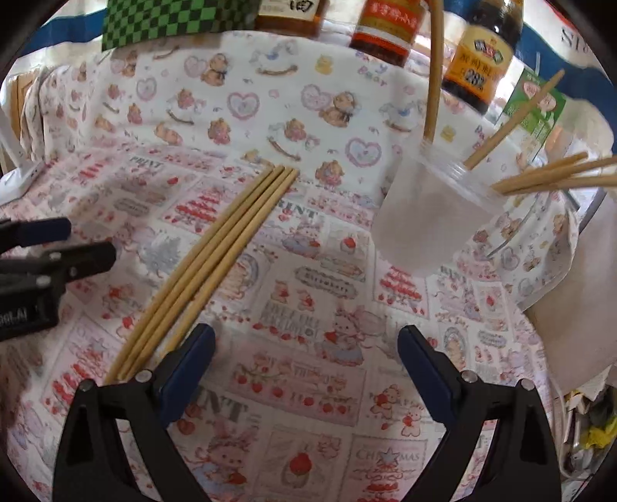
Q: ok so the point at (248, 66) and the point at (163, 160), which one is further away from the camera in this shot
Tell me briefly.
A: The point at (163, 160) is deeper.
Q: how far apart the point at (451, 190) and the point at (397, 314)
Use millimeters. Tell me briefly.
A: About 94 millimetres apart.
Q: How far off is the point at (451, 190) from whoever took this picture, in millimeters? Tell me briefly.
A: 123 millimetres or so.
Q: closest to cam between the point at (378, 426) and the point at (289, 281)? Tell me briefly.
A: That would be the point at (378, 426).
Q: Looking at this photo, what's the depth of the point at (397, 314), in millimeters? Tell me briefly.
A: 160 millimetres from the camera.
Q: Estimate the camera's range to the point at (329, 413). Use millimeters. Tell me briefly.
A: Roughly 106 millimetres from the viewpoint.
